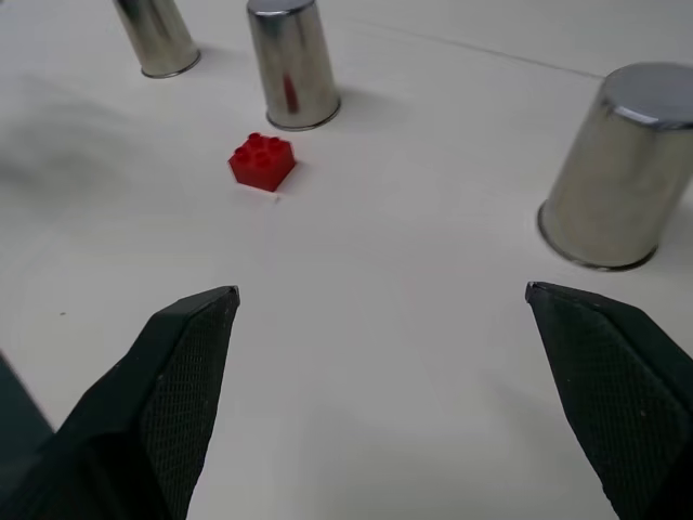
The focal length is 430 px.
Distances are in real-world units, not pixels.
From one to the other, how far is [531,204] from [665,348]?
190 millimetres

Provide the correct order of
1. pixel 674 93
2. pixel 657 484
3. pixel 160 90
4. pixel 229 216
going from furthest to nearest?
1. pixel 160 90
2. pixel 229 216
3. pixel 674 93
4. pixel 657 484

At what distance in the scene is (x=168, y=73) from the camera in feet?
1.277

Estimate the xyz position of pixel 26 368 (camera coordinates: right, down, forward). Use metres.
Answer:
(-0.158, 0.055, 0.213)

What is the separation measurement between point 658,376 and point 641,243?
171mm

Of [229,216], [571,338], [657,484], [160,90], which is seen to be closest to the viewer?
[657,484]

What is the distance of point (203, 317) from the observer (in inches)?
3.14

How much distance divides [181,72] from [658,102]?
367 mm

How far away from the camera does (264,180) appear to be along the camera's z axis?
0.265 m

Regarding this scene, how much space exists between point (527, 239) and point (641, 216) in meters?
0.053

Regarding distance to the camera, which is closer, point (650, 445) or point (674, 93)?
point (650, 445)

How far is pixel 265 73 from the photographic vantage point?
11.46 inches

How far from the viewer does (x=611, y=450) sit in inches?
2.80

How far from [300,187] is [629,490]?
0.749 ft

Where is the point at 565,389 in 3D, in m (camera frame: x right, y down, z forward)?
(0.046, 0.026, 0.086)

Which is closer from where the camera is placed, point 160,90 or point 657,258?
point 657,258

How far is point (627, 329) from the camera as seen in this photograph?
0.235 feet

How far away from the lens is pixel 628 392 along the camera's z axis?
0.067 m

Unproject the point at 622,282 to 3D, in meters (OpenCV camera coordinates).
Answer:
(0.137, 0.011, 0.206)

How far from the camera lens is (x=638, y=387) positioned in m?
0.066

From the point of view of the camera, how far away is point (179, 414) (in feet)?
0.221

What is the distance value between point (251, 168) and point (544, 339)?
20.9 cm

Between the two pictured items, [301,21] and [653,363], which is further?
[301,21]
